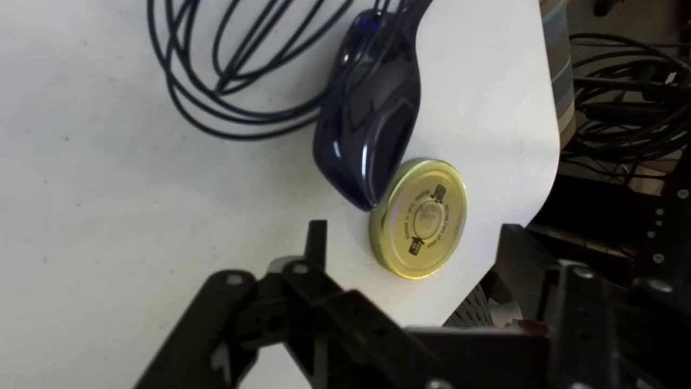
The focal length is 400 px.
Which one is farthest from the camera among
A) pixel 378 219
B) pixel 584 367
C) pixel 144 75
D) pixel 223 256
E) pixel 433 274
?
pixel 433 274

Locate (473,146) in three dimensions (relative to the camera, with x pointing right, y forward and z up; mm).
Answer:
(76, 236, 30)

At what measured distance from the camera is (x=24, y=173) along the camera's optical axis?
4.60 inches

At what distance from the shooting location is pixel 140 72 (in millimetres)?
129

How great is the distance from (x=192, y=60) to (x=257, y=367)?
0.130 meters

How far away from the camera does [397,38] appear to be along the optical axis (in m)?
0.154

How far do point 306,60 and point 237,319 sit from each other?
10.8 cm

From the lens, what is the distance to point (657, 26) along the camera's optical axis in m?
1.803

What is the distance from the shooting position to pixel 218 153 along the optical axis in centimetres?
14.8

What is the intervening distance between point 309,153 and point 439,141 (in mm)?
83

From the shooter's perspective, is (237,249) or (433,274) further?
(433,274)

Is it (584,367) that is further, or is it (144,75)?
(144,75)

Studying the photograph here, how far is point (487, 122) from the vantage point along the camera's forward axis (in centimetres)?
23.9

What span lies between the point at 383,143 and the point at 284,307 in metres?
0.073

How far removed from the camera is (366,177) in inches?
5.75

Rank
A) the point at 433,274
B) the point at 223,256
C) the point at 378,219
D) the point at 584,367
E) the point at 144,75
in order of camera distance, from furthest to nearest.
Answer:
the point at 433,274 > the point at 378,219 > the point at 223,256 > the point at 144,75 > the point at 584,367

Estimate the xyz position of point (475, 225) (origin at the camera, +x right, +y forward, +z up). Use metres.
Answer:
(0.083, 0.252, -0.018)

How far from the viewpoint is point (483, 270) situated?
267mm

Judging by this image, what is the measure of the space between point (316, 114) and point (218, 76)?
0.043 meters

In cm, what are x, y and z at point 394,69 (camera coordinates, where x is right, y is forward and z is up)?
(1.9, 15.3, 4.9)

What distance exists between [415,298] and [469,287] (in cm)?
5.1

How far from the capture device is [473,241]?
0.834 ft

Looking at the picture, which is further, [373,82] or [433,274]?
[433,274]
